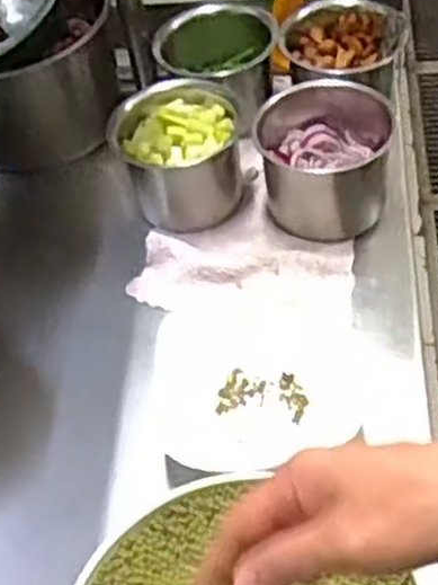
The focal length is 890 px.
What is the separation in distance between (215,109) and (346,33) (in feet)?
0.574

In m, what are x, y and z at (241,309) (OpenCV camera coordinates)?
(0.019, 0.015, 0.744)

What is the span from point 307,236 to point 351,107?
4.93 inches

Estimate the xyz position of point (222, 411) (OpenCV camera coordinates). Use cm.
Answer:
(0.3, 9.2, 68.4)

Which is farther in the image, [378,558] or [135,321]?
[135,321]

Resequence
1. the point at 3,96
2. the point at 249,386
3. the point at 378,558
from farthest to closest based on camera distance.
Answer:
the point at 3,96
the point at 249,386
the point at 378,558

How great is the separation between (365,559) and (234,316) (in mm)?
397

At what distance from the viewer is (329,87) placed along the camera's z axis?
0.799 meters

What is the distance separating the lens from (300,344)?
0.708 metres

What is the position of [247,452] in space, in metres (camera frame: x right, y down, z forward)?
(0.021, 0.119, 0.655)

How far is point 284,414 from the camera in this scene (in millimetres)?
674

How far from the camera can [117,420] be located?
71.3cm

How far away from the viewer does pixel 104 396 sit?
729mm

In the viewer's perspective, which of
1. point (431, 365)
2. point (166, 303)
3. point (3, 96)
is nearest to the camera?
point (166, 303)

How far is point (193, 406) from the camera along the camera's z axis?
69.6 centimetres

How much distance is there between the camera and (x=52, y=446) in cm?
71.2

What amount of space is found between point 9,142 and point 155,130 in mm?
185

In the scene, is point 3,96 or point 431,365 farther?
point 431,365

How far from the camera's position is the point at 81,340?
76.1 centimetres

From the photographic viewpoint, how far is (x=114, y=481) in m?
0.686

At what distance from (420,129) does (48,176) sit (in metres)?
1.420

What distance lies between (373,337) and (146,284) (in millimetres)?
204

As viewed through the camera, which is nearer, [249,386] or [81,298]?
[249,386]
